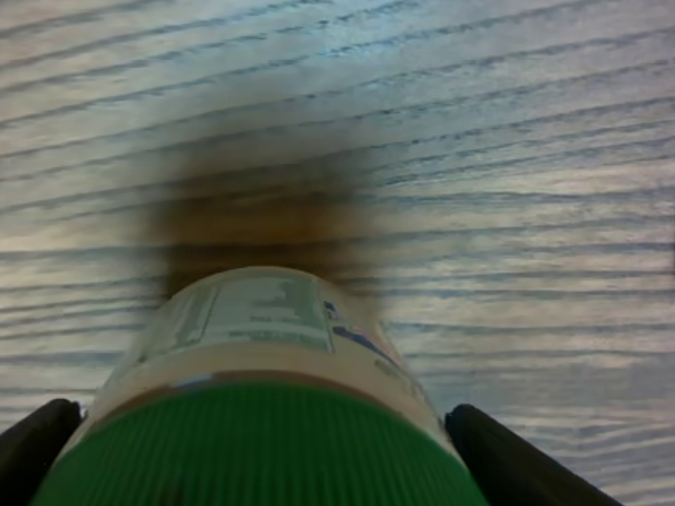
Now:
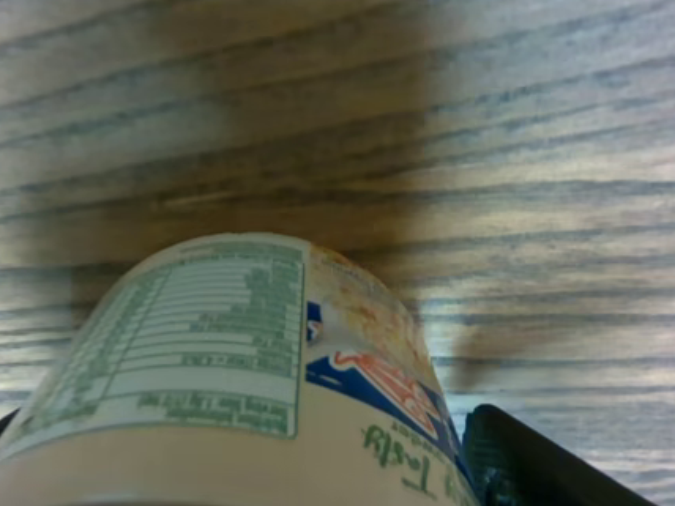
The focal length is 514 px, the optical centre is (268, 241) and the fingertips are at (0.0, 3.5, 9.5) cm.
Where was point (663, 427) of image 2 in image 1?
[590, 387]
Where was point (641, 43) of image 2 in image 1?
[535, 107]
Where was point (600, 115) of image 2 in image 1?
[515, 150]
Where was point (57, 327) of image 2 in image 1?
[139, 296]
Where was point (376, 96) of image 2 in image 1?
[376, 133]
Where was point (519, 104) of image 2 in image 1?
[466, 141]
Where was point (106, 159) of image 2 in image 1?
[197, 170]
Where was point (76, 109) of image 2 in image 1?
[181, 135]
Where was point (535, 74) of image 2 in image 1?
[474, 123]
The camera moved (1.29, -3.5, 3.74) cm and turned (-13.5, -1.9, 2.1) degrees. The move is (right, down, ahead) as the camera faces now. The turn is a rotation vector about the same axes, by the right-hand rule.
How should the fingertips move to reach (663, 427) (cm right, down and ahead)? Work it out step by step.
In image 1: (590, 387)
Lens distortion: small
With the camera's turn undone = (590, 387) rotated by (13.5, 1.9, -2.1) degrees = (605, 252)
Disparity in y = 252 − 427 = -175 px
Pixels from centre = 252 − 241 = 11 px
Depth = (focal length × move down − pixels from centre × move ahead) / disparity = (514 × (-3.5) − 11 × 3.74) / (-175) = (-1799 − 41.14) / (-175) = -1840.14 / (-175) = 10.5 cm
Right of the camera ≈ 8.2 cm
Down from the camera ≈ 3.9 cm
Offset = (right, down, depth) − fingertips = (8.2, 3.9, 10.5) − (0.0, 3.5, 9.5) = (8.2, 0.4, 1.0) cm
Between the fingers? no
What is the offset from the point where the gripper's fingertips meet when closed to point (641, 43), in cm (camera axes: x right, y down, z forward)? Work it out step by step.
In image 1: (535, 107)
Lens distortion: small
With the camera's turn undone = (535, 107) rotated by (13.5, 1.9, -2.1) degrees = (577, -50)
Disparity in y = -50 − 43 = -93 px
Pixels from centre = -50 − 241 = -291 px
Depth = (focal length × move down − pixels from centre × move ahead) / disparity = (514 × (-3.5) − (-291) × 3.74) / (-93) = (-1799 − (-1088.34)) / (-93) = -710.66 / (-93) = 7.6 cm
Right of the camera = (x − centre x) × depth / focal length = (641 − 268) × 7.6 / 514 = 5.5 cm
Down from the camera = (y − centre y) × depth / focal length = (43 − 241) × 7.6 / 514 = -2.9 cm
Offset = (right, down, depth) − fingertips = (5.5, -2.9, 7.6) − (0.0, 3.5, 9.5) = (5.5, -6.4, -1.9) cm
Between the fingers? no
